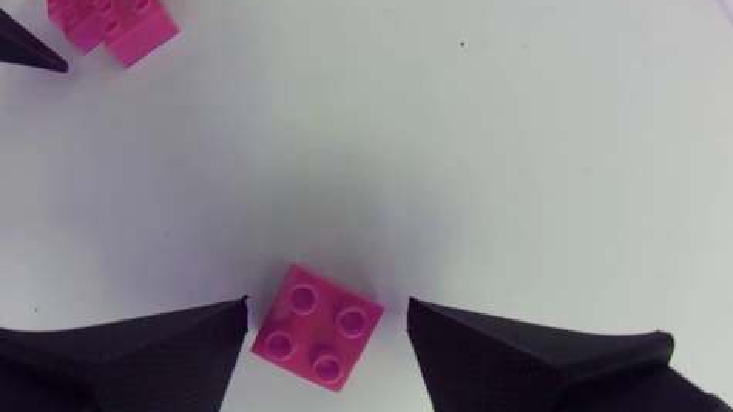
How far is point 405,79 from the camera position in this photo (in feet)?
0.440

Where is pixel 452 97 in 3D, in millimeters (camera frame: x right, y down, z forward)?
(35, -43, 135)

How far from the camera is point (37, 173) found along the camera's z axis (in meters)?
0.115

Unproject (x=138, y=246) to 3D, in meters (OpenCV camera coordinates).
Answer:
(-0.089, 0.015, 0.116)

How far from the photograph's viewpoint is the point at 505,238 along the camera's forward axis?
0.128 meters

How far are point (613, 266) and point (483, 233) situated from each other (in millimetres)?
72

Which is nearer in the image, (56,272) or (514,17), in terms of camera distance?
(56,272)

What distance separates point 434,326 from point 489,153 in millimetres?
71

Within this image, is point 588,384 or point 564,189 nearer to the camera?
point 588,384

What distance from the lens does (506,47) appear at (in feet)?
0.464

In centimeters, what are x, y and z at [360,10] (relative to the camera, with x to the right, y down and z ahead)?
(-0.1, -8.6, 13.8)

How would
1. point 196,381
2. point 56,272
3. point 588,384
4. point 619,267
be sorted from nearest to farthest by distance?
1. point 588,384
2. point 196,381
3. point 56,272
4. point 619,267

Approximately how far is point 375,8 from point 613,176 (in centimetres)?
13.4

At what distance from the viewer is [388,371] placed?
0.117m

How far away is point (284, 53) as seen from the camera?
0.132 m

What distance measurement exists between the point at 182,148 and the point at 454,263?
0.112m

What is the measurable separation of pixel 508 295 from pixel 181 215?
0.128 meters

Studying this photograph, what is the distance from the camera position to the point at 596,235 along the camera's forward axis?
13.2cm

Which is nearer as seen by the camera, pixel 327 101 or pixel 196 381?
pixel 196 381

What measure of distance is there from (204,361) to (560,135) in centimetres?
16.0

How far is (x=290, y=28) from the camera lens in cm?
13.4

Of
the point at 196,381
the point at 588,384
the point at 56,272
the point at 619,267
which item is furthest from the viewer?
the point at 619,267

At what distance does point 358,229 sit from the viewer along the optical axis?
12.4 centimetres
